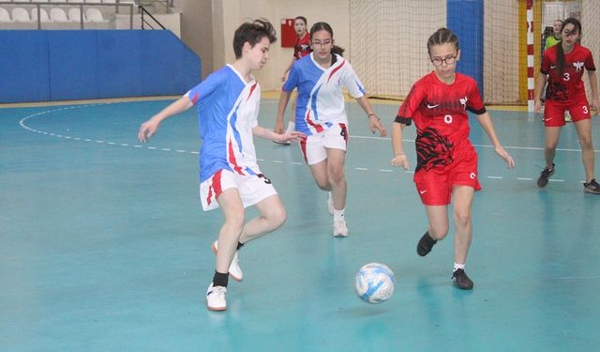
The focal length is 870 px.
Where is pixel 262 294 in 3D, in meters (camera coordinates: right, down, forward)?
(-0.27, 0.83, 6.10)

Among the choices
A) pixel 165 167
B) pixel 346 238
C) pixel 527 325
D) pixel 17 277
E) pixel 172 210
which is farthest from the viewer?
pixel 165 167

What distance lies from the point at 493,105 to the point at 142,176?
12.5 metres

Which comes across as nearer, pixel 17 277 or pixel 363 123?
pixel 17 277

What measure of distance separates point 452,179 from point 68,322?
9.02 feet

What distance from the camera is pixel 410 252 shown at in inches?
285

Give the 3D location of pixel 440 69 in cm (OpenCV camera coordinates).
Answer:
(96, -73, 601)

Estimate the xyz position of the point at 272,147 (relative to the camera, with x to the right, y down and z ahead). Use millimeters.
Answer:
(-468, -476, 14781)

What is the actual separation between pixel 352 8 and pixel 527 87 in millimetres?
8427

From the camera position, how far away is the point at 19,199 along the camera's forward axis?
10047 mm

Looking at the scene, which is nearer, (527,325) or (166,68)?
(527,325)

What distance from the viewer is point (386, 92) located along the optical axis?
27.1 metres

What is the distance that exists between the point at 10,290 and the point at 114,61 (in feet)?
73.8

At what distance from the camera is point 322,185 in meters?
8.12

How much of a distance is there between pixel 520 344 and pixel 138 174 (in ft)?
25.9

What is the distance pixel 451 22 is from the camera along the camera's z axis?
2219 centimetres

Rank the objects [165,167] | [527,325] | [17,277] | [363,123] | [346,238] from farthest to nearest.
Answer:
[363,123]
[165,167]
[346,238]
[17,277]
[527,325]

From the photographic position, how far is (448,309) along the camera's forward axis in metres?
5.65

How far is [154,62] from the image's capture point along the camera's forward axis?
2881cm

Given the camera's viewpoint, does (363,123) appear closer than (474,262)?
No

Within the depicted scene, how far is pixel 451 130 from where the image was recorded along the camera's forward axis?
20.2 feet

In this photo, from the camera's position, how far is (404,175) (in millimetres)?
11430

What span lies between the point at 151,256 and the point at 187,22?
25849 millimetres
